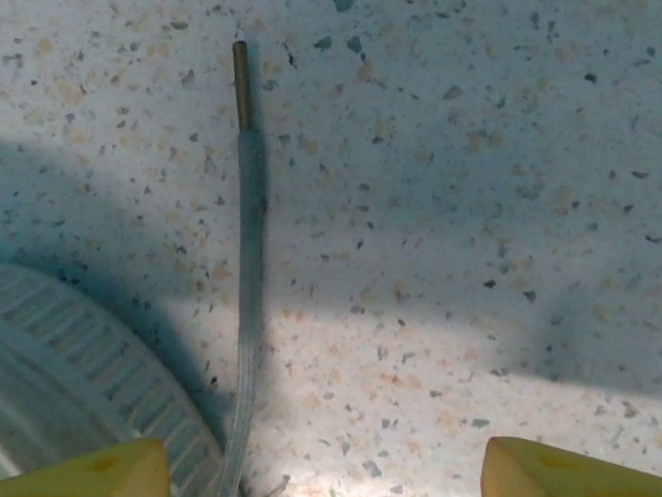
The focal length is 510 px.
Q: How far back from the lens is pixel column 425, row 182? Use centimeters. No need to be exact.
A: 11 cm
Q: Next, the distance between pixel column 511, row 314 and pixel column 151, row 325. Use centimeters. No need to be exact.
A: 9 cm
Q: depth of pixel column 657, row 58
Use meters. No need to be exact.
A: 0.10 m
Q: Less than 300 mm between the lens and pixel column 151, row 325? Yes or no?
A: Yes
